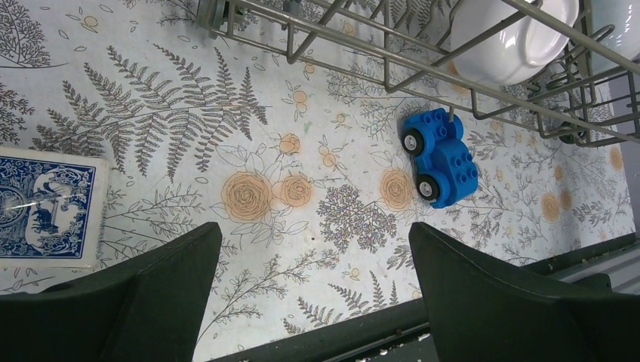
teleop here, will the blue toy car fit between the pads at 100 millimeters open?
yep
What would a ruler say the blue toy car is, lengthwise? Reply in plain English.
Approximately 92 millimeters.
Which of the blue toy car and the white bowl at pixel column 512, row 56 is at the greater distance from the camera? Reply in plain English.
The more distant is the blue toy car.
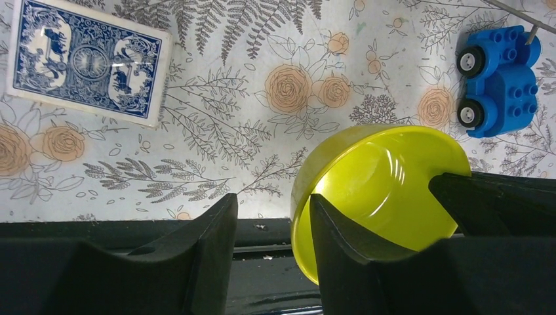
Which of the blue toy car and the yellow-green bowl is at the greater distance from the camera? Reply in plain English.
The more distant is the blue toy car.
